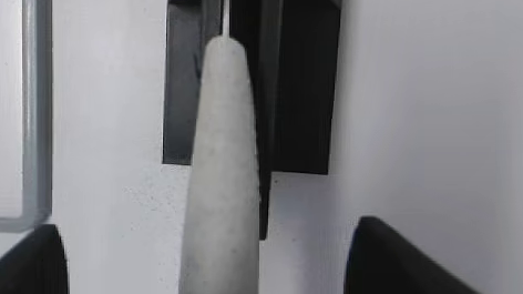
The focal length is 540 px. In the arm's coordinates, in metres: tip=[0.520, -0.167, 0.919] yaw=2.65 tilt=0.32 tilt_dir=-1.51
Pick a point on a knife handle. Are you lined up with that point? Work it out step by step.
Knife handle: at (218, 239)
Where the gripper would land: (208, 266)
Error right in the picture ≈ 0.002 m
Error up in the picture ≈ 0.008 m
Picture right, in the arm's axes = (cos(yaw), sin(yaw)) = (cos(2.65), sin(2.65)) = (-0.882, 0.472)
Picture up, in the arm's axes = (-sin(yaw), cos(yaw)) = (-0.472, -0.882)
Move = error right · picture right + error up · picture up = 0.002 · (-0.882, 0.472) + 0.008 · (-0.472, -0.882) = (-0.006, -0.006) m
Target = tip + move = (0.520, -0.167) + (-0.006, -0.006) = (0.514, -0.173) m
Distance to move = √((-0.006)² + (-0.006)²) = 0.008 m
Lined up (within 0.02 m)? 0.008 < 0.02, so yes
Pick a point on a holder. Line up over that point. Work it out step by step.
Holder: at (299, 39)
Where the gripper would land: (208, 266)
Error right in the picture ≈ 0.020 m
Error up in the picture ≈ 0.055 m
Picture right, in the arm's axes = (cos(yaw), sin(yaw)) = (cos(2.65), sin(2.65)) = (-0.882, 0.472)
Picture up, in the arm's axes = (-sin(yaw), cos(yaw)) = (-0.472, -0.882)
Move = error right · picture right + error up · picture up = 0.020 · (-0.882, 0.472) + 0.055 · (-0.472, -0.882) = (-0.044, -0.039) m
Target = tip + move = (0.520, -0.167) + (-0.044, -0.039) = (0.476, -0.206) m
Distance to move = √((-0.044)² + (-0.039)²) = 0.059 m
Lined up already (within 0.02 m)? 0.059 ≥ 0.02, so no
